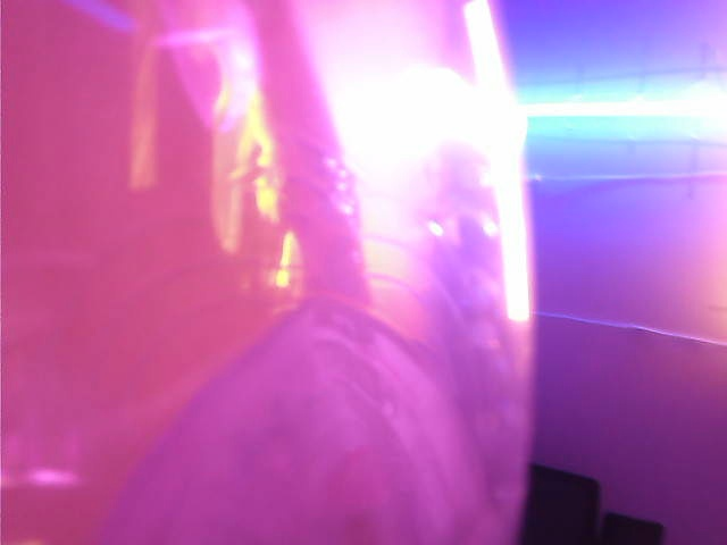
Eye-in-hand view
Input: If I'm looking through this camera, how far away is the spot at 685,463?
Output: about 148.0 cm
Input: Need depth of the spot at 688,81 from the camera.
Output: about 139.5 cm
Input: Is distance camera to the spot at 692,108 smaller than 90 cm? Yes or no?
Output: no
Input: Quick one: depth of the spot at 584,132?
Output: about 150.7 cm
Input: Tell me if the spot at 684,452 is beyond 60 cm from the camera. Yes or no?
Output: yes
